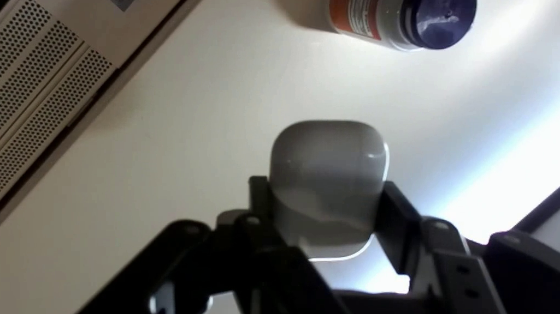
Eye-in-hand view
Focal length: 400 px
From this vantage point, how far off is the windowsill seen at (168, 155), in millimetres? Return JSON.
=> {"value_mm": 315}
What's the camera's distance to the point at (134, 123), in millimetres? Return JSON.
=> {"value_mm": 295}
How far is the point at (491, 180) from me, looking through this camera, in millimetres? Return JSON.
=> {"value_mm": 455}
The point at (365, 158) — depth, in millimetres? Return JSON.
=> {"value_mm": 150}
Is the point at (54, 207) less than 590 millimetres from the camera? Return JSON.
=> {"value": true}
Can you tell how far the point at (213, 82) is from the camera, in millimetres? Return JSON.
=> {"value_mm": 302}
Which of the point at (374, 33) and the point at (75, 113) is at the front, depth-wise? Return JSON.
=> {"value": "point at (374, 33)"}
